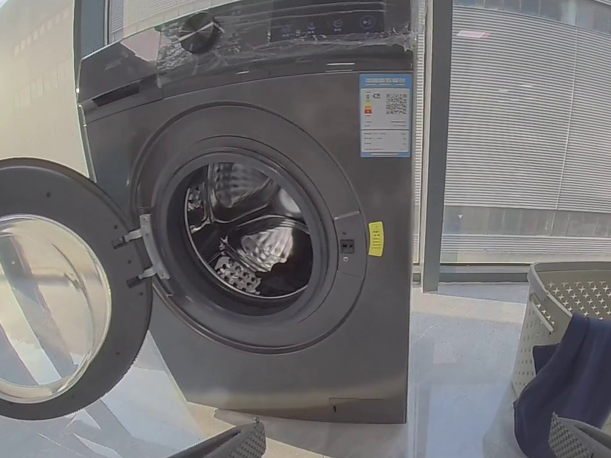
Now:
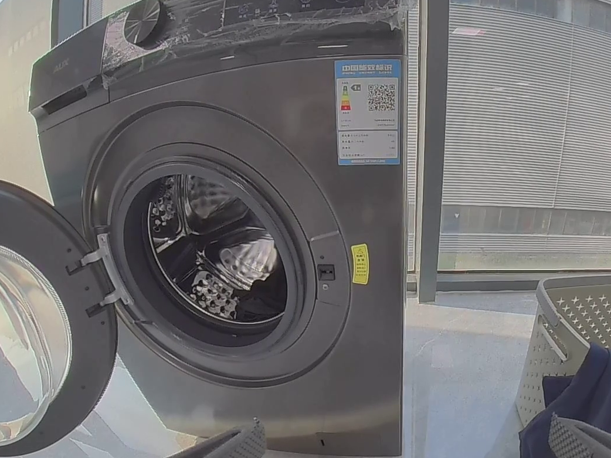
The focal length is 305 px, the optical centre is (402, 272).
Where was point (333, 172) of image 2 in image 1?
[356, 162]
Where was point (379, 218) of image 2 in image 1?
[388, 204]
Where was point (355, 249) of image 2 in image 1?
[372, 226]
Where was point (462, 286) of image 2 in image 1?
[464, 277]
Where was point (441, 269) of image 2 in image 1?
[443, 261]
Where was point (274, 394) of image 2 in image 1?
[294, 360]
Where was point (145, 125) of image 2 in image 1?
[195, 119]
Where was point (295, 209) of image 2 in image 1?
[324, 193]
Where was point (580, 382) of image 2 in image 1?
[564, 347]
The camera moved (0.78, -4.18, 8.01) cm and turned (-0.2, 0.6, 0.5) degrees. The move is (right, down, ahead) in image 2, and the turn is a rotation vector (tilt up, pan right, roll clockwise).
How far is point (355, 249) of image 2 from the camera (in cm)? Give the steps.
In image 1: (372, 226)
Lens distortion: small
With the camera's turn undone = (372, 226) rotated by (0.2, -0.6, -0.5) degrees = (368, 225)
Parallax in y = 225 - 249 = -24 px
Pixels from centre = 225 - 272 = -47 px
Depth = (focal length * move down - pixels from centre * move ahead) / parallax = (305 * (-4.18) - (-47) * 8.01) / (-24) = (-1274.9 - (-376.47)) / (-24) = -898.43 / (-24) = 37.4 cm
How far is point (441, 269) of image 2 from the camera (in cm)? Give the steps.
In image 1: (443, 261)
Lens distortion: small
With the camera's turn undone = (443, 261) rotated by (0.2, -0.6, -0.5) degrees = (440, 260)
Parallax in y = 260 - 269 = -9 px, too small to triangulate
Depth by eye: about 128.4 cm
